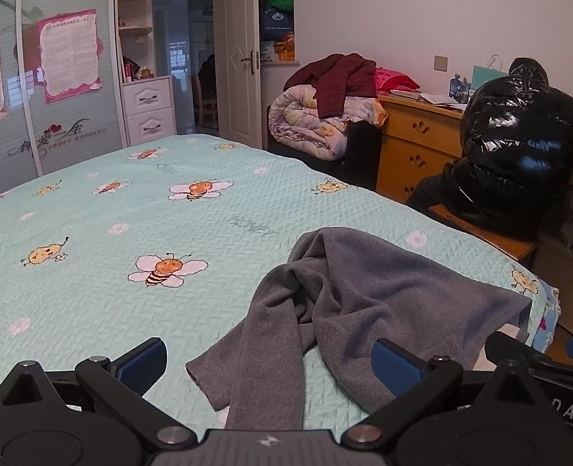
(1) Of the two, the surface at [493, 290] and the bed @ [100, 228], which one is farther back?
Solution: the bed @ [100, 228]
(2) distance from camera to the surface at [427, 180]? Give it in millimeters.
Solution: 1099 mm
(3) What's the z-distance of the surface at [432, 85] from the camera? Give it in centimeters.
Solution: 157.2 cm
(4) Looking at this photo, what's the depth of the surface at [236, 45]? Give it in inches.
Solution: 95.8 in
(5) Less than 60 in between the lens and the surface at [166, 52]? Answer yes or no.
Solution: no
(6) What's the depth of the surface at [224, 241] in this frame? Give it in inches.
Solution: 24.5 in
